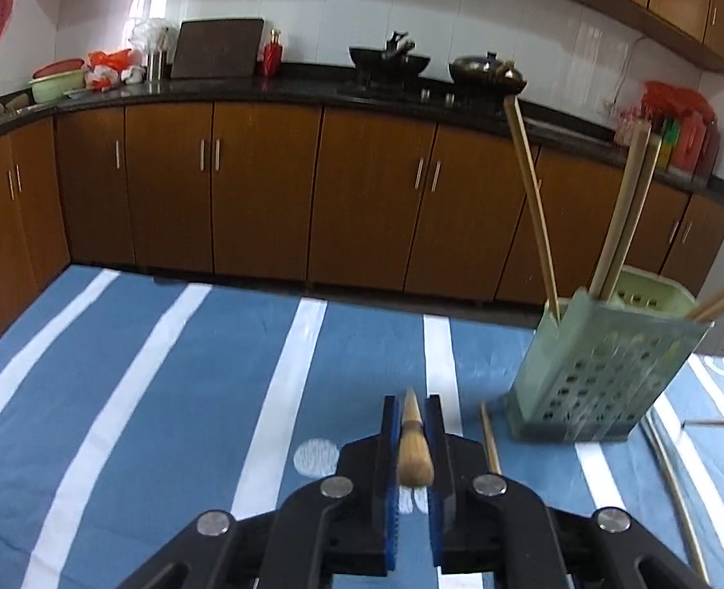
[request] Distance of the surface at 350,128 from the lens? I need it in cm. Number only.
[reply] 125
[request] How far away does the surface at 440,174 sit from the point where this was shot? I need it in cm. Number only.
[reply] 133
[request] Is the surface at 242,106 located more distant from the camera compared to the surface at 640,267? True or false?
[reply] False
